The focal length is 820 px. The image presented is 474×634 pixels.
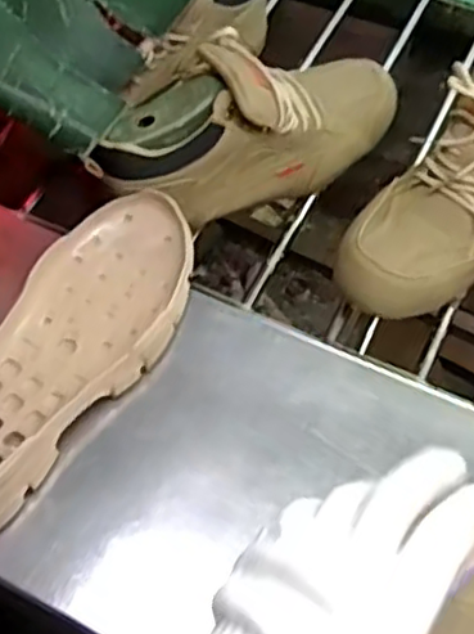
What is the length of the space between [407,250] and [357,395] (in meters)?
0.115

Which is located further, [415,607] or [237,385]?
[237,385]

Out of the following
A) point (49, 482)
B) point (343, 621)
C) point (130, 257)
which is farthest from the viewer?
point (130, 257)

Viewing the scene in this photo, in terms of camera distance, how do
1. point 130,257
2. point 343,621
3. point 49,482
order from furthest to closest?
1. point 130,257
2. point 49,482
3. point 343,621

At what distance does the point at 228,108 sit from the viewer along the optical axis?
60.1cm

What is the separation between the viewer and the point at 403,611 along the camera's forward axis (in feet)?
1.247

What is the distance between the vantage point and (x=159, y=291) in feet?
1.935

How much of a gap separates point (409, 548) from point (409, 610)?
0.026m

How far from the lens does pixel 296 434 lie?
541 mm

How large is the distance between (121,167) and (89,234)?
0.180 ft

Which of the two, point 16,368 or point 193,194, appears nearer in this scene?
point 16,368

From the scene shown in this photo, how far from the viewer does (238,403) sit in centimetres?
55.3

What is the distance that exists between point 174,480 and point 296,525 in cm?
13.7

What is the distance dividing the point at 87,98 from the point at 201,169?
9.9 cm

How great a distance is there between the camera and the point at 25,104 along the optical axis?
1.847 ft

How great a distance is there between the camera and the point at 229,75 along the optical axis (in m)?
0.591

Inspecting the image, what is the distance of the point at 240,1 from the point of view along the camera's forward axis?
2.355 ft

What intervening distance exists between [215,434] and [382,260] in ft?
0.569

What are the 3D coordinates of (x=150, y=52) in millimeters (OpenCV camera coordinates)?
(-71, -218, 661)

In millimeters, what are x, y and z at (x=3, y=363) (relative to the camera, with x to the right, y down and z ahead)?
(-155, 31, 544)

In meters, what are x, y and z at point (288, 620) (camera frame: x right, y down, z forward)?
(0.022, 0.132, 0.376)

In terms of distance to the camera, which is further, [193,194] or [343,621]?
[193,194]

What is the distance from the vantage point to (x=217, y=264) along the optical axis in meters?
0.920
